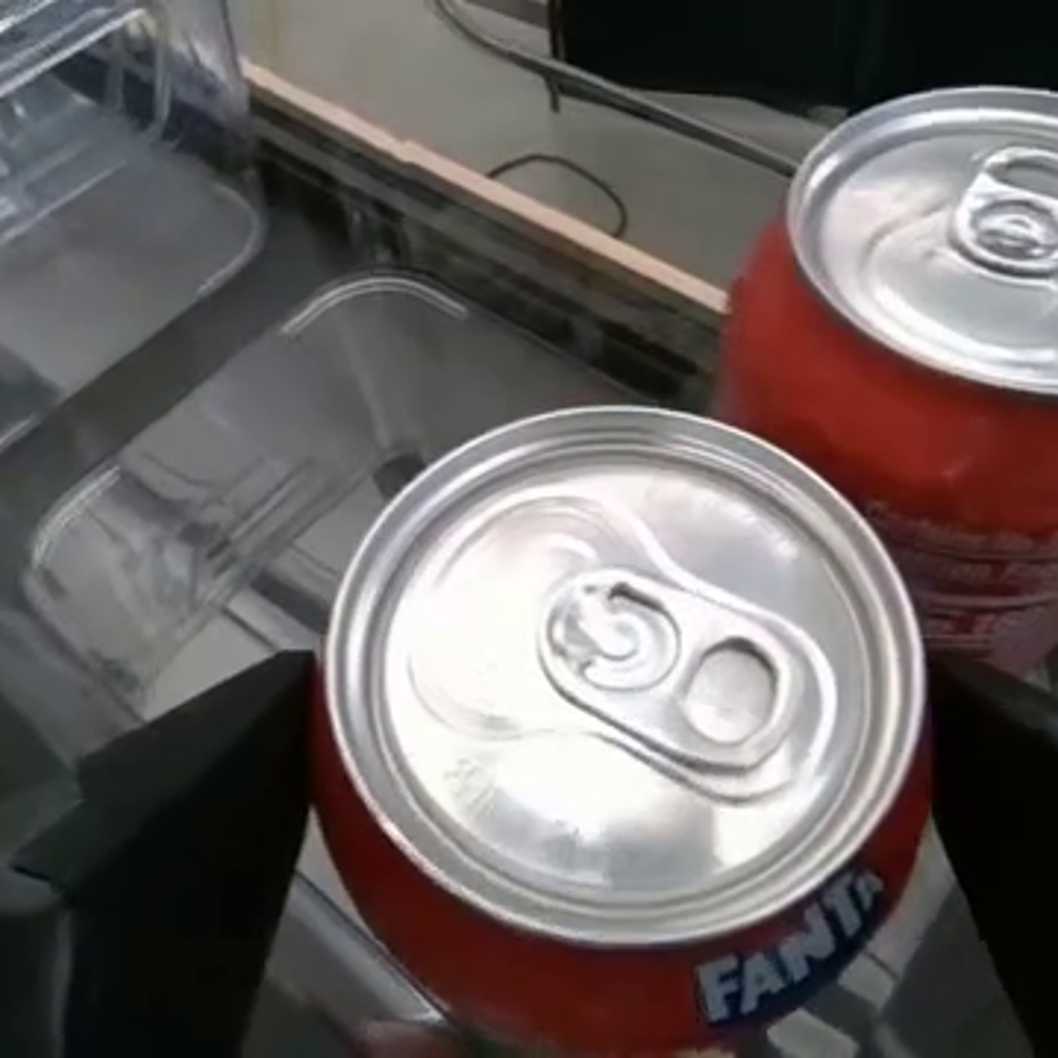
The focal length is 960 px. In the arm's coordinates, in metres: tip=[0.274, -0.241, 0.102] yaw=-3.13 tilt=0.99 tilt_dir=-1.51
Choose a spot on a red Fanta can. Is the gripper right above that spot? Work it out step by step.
Red Fanta can: at (627, 721)
Going straight down, the gripper lands at: (613, 694)
Gap right in the image ~ 0.001 m
Gap up in the image ~ -0.014 m
Image right, in the arm's axes = (cos(yaw), sin(yaw)) = (cos(-3.13), sin(-3.13)) = (-1.000, -0.012)
Image up, in the arm's axes = (-sin(yaw), cos(yaw)) = (0.012, -1.000)
Move = gap right * image right + gap up * image up = 0.001 * (-1.000, -0.012) + (-0.014) * (0.012, -1.000) = (-0.001, 0.014) m
Goal = tip + move = (0.274, -0.241) + (-0.001, 0.014) = (0.273, -0.227) m
Distance to move = sqrt((-0.001)**2 + 0.014**2) = 0.014 m
Lined up (within 0.02 m)? 0.014 < 0.02, so yes
